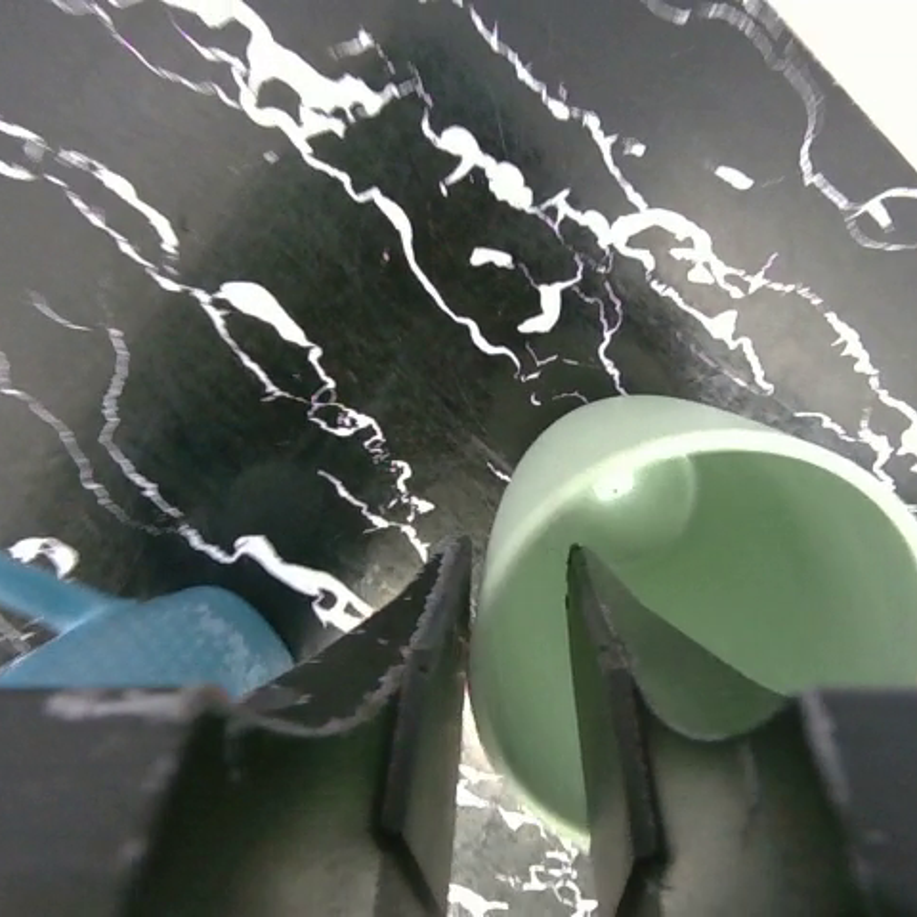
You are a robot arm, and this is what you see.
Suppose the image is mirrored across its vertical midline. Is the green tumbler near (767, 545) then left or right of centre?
left

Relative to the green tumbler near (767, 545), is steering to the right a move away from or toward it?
toward

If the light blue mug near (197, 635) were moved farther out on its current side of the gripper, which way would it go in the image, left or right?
left

